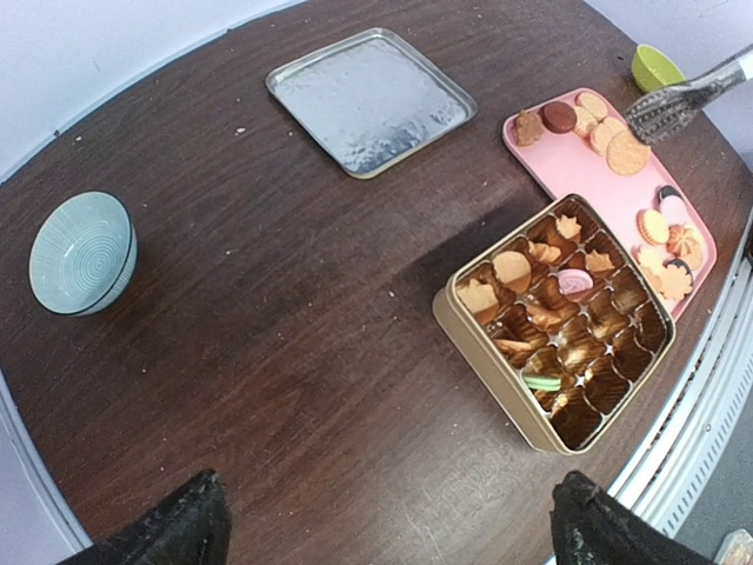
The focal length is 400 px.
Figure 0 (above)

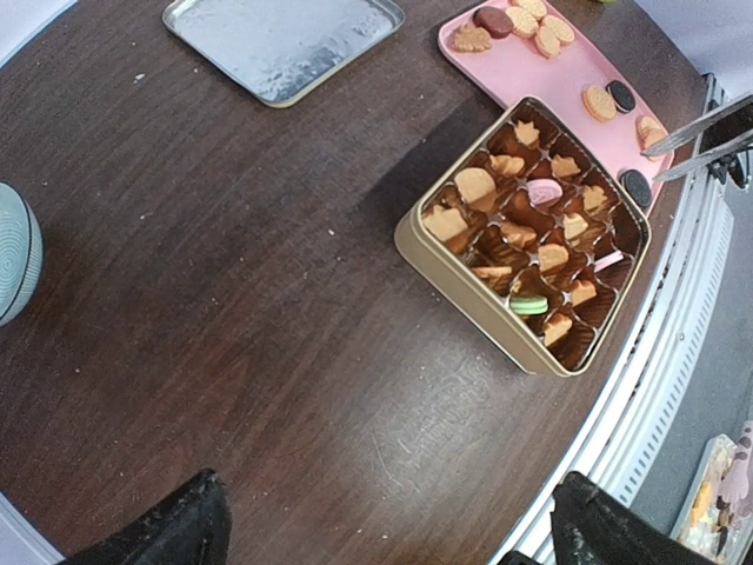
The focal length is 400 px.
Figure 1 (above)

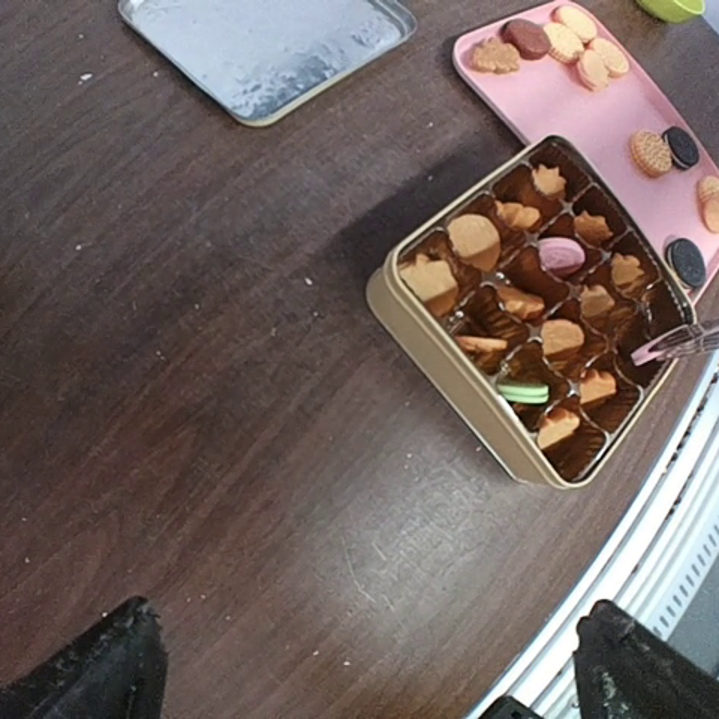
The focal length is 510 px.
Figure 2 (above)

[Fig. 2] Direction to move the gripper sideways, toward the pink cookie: right.
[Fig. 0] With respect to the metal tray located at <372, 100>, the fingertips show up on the right side of the frame.
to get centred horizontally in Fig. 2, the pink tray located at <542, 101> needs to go left.
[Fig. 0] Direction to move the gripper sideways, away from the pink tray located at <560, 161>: left.
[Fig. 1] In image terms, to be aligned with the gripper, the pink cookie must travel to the left.
